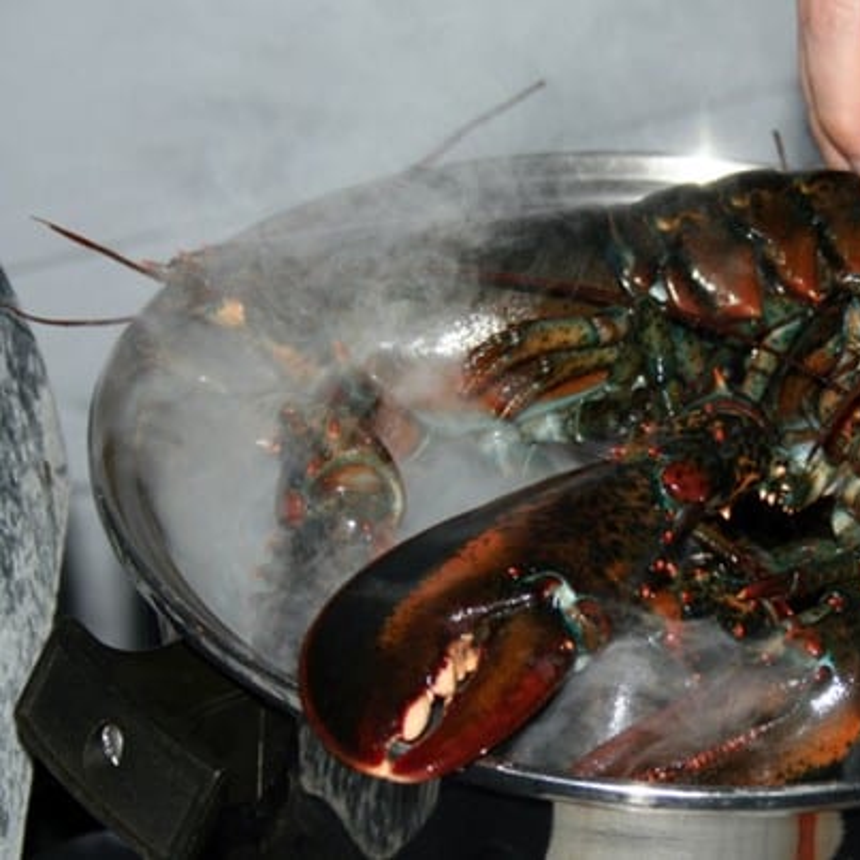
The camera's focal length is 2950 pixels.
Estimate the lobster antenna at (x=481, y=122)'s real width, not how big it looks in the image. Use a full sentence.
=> The lobster antenna at (x=481, y=122) measures 0.3 centimeters across.
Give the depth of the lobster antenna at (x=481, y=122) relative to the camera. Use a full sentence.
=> The distance from the camera to the lobster antenna at (x=481, y=122) is 97.1 centimeters.
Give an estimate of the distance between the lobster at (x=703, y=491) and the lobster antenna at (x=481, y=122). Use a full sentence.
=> The real-world distance between the lobster at (x=703, y=491) and the lobster antenna at (x=481, y=122) is approximately 28.6 centimeters.
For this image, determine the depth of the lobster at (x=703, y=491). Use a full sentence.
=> In camera coordinates, the lobster at (x=703, y=491) has a depth of 71.8 centimeters.
